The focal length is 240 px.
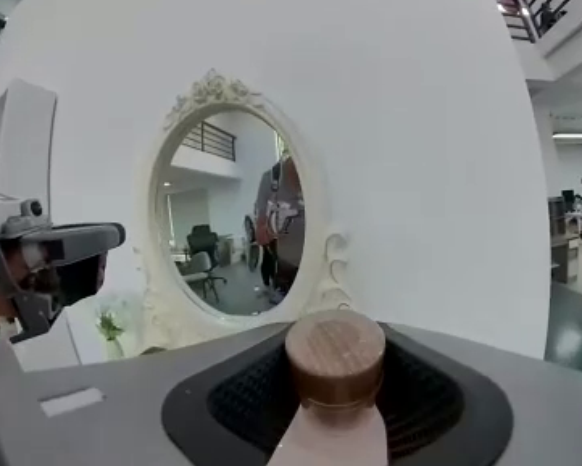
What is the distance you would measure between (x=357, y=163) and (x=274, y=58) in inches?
14.07

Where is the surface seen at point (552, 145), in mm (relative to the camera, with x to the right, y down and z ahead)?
(3971, -1235, 2256)

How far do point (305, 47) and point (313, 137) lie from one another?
260mm

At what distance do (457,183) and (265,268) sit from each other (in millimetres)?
536

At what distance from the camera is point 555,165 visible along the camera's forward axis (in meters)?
2.29

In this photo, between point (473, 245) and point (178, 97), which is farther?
point (178, 97)

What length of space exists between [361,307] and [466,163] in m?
0.45

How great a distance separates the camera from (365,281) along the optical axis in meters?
0.56

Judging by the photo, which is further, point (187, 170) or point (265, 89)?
point (187, 170)

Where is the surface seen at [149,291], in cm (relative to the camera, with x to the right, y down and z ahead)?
(-43.6, 18.2, 72.4)

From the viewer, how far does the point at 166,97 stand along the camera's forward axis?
634 mm

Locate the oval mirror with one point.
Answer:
[221, 210]

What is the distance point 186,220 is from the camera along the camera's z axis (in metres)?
0.70

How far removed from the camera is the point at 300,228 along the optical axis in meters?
0.60

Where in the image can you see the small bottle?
(328, 458)

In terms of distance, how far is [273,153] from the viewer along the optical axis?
23.59 inches

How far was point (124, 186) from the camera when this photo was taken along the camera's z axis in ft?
2.33

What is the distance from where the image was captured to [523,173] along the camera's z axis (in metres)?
0.46
